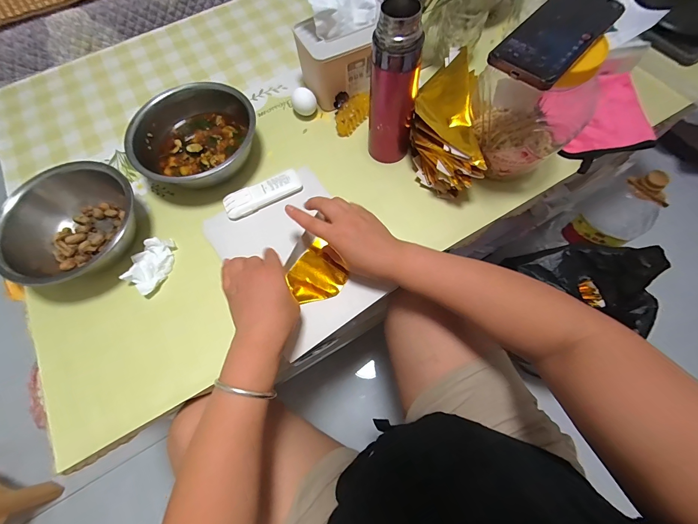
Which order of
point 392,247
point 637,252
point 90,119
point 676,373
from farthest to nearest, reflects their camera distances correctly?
point 637,252, point 90,119, point 392,247, point 676,373

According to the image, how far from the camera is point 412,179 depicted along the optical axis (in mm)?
515

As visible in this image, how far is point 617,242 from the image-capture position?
2.611ft

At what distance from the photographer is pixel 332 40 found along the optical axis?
519 millimetres

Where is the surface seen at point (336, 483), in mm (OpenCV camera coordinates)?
(-17, 297, 423)

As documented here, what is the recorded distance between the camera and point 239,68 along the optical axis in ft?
2.112

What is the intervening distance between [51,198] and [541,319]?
0.649 metres

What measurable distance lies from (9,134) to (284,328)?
69.5 centimetres

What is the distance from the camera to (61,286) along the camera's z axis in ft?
1.578

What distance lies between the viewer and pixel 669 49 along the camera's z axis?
1.995 feet

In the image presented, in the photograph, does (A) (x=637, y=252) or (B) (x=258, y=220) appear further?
(A) (x=637, y=252)

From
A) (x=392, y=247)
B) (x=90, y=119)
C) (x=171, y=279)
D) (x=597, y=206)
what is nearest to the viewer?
(x=392, y=247)

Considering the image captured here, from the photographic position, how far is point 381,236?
0.405m

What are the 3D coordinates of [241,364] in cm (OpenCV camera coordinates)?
(-11.1, 10.7, 32.7)

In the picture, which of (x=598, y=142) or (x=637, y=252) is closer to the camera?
(x=598, y=142)

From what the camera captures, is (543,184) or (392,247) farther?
(543,184)

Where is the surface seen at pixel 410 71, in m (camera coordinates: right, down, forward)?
(0.078, -0.242, 0.400)

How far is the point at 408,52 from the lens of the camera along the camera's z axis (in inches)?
14.90

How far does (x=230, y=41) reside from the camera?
684 millimetres

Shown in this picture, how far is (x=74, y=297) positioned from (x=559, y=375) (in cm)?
65.6

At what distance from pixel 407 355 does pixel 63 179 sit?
0.551 m

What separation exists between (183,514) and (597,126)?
2.484 ft

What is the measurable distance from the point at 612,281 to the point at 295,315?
0.768 meters
